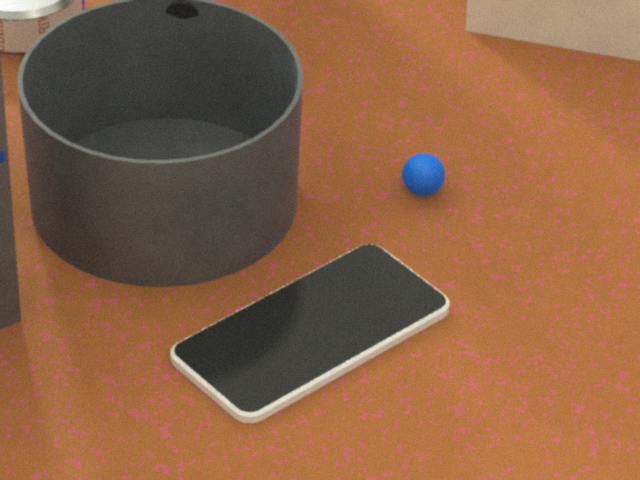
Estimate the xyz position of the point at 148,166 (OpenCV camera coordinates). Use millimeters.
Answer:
(-98, -42, 1423)

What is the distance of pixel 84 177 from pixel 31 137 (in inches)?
1.88

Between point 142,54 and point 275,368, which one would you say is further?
point 142,54

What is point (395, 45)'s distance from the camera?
5.512ft

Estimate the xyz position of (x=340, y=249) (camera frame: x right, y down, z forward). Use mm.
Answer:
(12, 6, 1514)

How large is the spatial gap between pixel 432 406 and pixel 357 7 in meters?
0.399

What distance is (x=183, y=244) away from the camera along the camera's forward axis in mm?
1464

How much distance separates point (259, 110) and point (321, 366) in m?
0.219

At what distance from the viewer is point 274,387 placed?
140.6 centimetres

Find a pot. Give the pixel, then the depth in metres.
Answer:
(161, 110), 1.602 metres

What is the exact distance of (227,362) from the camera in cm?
142.2

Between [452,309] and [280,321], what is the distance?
104 mm

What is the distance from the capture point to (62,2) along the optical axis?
1.653 m

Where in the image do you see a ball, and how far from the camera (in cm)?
[423, 174], 153.7 cm

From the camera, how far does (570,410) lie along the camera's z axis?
1.408 metres

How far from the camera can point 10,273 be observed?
143.1 centimetres

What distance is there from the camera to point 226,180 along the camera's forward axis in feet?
4.737

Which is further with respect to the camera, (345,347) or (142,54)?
(142,54)
